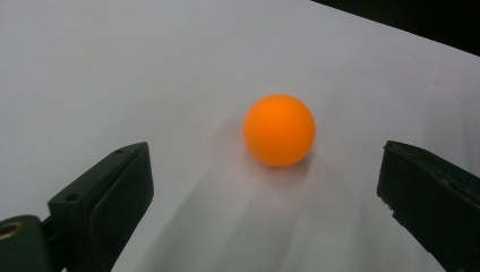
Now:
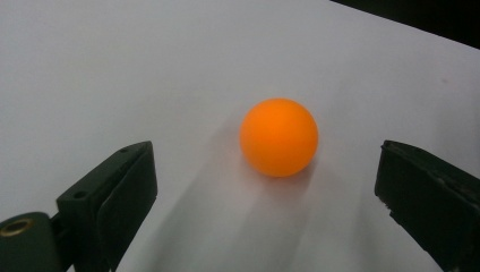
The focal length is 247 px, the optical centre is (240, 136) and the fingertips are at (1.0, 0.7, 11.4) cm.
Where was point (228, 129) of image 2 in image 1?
[231, 126]
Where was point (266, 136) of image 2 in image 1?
[268, 128]
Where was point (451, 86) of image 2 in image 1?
[441, 87]
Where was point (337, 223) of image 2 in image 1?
[335, 212]
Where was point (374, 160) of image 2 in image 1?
[374, 158]
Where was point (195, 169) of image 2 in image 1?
[199, 165]
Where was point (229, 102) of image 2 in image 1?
[231, 101]
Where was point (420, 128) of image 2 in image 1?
[412, 125]
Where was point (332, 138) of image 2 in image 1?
[329, 133]
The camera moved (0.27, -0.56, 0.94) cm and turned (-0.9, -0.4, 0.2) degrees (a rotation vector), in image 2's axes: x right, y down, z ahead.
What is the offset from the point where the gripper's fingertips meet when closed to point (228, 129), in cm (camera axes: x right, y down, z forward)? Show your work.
Same point in image 1: (231, 126)
Lens distortion: small
Corrected for the turn = (231, 126) rotated by (0.9, 0.4, -0.2) degrees = (233, 122)
Shift in y = 122 - 129 = -7 px, too small to triangulate
Depth: about 15.5 cm
Right of the camera = (x - centre x) * depth / focal length = (228 - 240) * 15.5 / 247 = -0.8 cm
Down from the camera = (y - centre y) * depth / focal length = (129 - 136) * 15.5 / 247 = -0.4 cm
From the fingertips = (right, down, depth) - fingertips = (-0.8, -0.4, 15.5) - (1.0, 0.7, 11.4) = (-1.8, -1.1, 4.1) cm
Between the fingers? no
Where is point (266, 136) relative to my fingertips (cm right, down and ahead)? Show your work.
Same point in image 1: (268, 128)
Lens distortion: small
Corrected for the turn = (268, 128) rotated by (0.9, 0.4, -0.2) degrees = (270, 124)
Shift in y = 124 - 136 = -12 px
Pixels from centre = 124 - 136 = -12 px
Depth = (focal length * move down - pixels from centre * move ahead) / shift = (247 * (-0.56) - (-12) * 0.94) / (-12) = (-138.32 - (-11.28)) / (-12) = -127.04 / (-12) = 10.6 cm
Right of the camera = (x - centre x) * depth / focal length = (266 - 240) * 10.6 / 247 = 1.1 cm
Down from the camera = (y - centre y) * depth / focal length = (136 - 136) * 10.6 / 247 = 0.0 cm
From the fingertips = (right, down, depth) - fingertips = (1.1, 0.0, 10.6) - (1.0, 0.7, 11.4) = (0.1, -0.7, -0.8) cm
Between the fingers? yes
